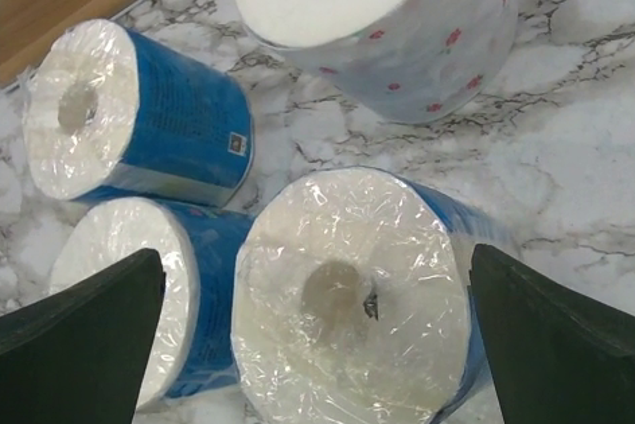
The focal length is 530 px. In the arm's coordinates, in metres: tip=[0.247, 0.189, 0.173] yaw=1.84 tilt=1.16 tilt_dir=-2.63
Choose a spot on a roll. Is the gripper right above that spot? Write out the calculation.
Roll: at (357, 337)
Spot straight below the gripper: (387, 271)
Offset right in the image ≈ -0.014 m
Offset up in the image ≈ -0.023 m
Image right, in the arm's axes = (cos(yaw), sin(yaw)) = (cos(1.84), sin(1.84)) = (-0.266, 0.964)
Image up, in the arm's axes = (-sin(yaw), cos(yaw)) = (-0.964, -0.266)
Move = offset right × image right + offset up × image up = -0.014 × (-0.266, 0.964) + (-0.023) × (-0.964, -0.266) = (0.026, -0.007) m
Goal = tip + move = (0.247, 0.189) + (0.026, -0.007) = (0.273, 0.182) m
Distance to move = √(0.026² + (-0.007)²) = 0.027 m
Lined up (within 0.02 m)? 0.027 ≥ 0.02, so no
